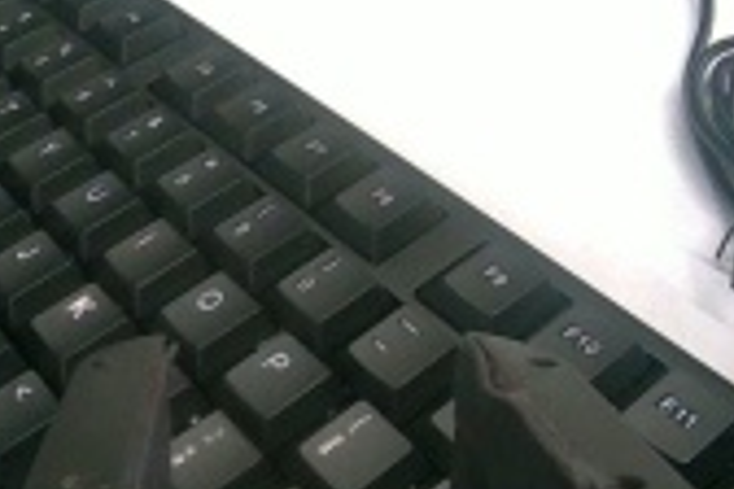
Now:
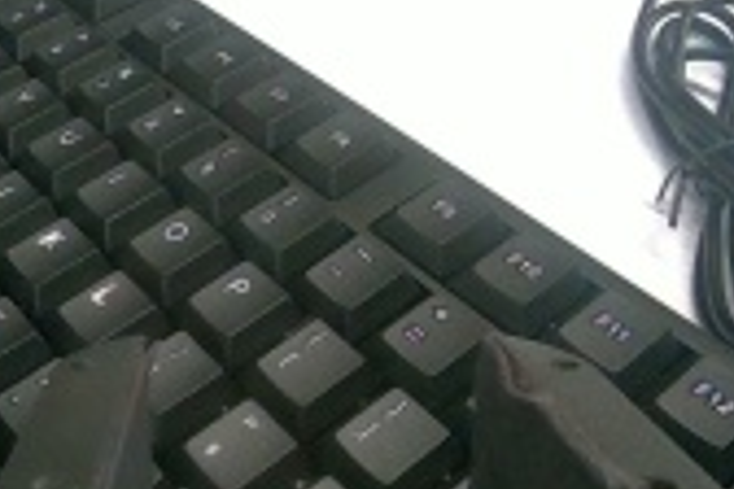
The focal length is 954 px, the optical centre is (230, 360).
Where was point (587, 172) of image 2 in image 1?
[640, 224]
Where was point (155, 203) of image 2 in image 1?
[188, 266]
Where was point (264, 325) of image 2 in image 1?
[305, 405]
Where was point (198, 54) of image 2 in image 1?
[231, 102]
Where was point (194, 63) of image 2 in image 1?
[226, 111]
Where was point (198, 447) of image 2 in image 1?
out of view
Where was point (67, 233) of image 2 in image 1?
[96, 299]
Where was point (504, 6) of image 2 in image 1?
[548, 42]
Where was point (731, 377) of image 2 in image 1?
out of view
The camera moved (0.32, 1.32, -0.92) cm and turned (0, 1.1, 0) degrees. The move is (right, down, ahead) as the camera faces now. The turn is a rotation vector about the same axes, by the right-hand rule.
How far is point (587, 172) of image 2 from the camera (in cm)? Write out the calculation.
Match in image 1: (640, 224)
Lens distortion: small
With the camera's turn undone = (640, 224) rotated by (0, -1.1, 0) degrees = (618, 225)
Disparity in y = 225 - 172 = 53 px
Pixels from centre = 225 - 360 = -135 px
Depth = (focal length · move down - pixels from centre · move ahead) / disparity = (954 · 1.32 - (-135) · (-0.92)) / 53 = (1259.28 - 124.2) / 53 = 1135.08 / 53 = 21.4 cm
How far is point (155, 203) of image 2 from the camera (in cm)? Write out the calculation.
Match in image 1: (188, 266)
Lens distortion: small
With the camera's turn undone = (188, 266) rotated by (0, -1.1, 0) degrees = (170, 266)
Disparity in y = 266 - 203 = 63 px
Pixels from centre = 266 - 360 = -94 px
Depth = (focal length · move down - pixels from centre · move ahead) / disparity = (954 · 1.32 - (-94) · (-0.92)) / 63 = (1259.28 - 86.48) / 63 = 1172.8 / 63 = 18.6 cm
